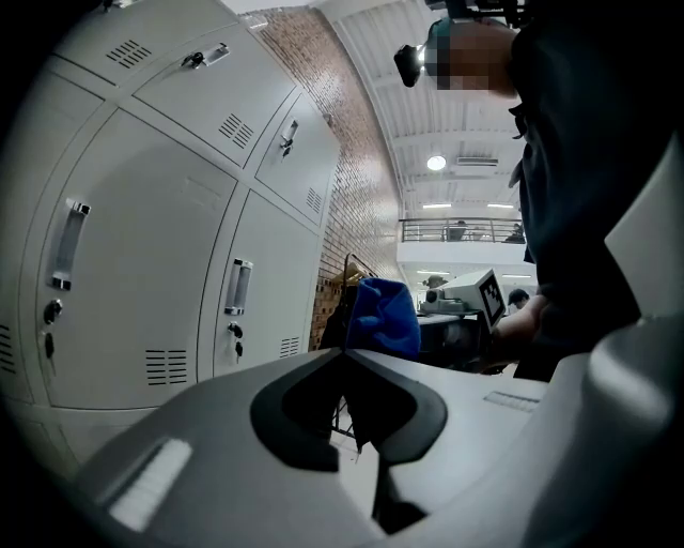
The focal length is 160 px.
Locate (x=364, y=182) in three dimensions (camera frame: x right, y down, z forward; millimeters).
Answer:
(337, -1337, 2212)

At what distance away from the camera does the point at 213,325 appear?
232mm

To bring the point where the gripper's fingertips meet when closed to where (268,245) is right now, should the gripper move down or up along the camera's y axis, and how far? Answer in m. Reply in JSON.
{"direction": "up", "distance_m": 0.113}

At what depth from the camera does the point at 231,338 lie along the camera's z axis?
0.859 ft

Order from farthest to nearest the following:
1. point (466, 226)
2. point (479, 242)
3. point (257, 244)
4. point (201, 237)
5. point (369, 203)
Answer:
point (466, 226), point (479, 242), point (369, 203), point (257, 244), point (201, 237)

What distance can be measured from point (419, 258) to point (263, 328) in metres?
5.021

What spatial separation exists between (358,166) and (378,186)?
104.0 centimetres

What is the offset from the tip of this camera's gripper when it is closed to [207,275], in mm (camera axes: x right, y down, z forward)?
(-235, -47, 117)

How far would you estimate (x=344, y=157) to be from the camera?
1629 millimetres

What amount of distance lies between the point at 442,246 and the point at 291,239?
5.112m

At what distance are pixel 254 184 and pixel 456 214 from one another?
648.4 centimetres

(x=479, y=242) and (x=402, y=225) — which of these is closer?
(x=479, y=242)

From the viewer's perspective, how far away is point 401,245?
496.0cm

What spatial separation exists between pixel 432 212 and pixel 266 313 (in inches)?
244.67

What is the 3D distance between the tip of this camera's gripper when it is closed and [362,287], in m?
0.053

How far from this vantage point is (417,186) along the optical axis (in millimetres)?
4623

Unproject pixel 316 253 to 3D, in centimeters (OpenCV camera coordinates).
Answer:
(-8.2, -6.1, 51.0)

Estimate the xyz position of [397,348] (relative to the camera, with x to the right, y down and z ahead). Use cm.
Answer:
(4.1, 5.7, 11.0)

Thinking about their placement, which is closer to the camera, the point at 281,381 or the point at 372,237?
the point at 281,381

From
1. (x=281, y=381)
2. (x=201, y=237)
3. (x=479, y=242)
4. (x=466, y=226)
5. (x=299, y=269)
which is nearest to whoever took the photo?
(x=281, y=381)

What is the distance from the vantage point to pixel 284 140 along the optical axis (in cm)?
35.2

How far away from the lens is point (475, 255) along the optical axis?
12.799 ft

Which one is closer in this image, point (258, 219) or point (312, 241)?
point (258, 219)

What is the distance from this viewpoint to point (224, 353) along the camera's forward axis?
9.72 inches

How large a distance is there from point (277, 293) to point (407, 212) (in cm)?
614.5

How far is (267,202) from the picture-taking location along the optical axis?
1.087 ft

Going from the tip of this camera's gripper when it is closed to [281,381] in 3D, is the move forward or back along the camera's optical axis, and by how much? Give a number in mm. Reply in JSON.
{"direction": "back", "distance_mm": 45}
